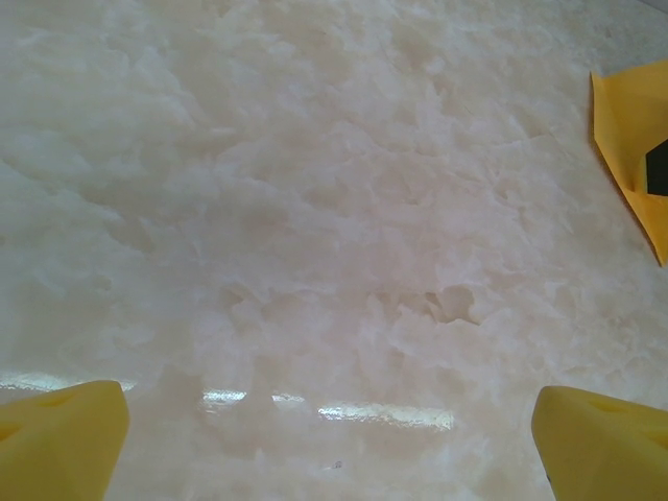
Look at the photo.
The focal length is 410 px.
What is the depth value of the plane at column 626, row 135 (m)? 0.393 metres
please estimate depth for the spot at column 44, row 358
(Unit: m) 0.196 metres
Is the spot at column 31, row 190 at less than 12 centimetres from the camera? Nope
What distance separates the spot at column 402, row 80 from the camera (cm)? 32.7 centimetres
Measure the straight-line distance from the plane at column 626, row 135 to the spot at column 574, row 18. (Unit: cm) 15.1 centimetres
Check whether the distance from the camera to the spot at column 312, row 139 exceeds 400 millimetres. Nope
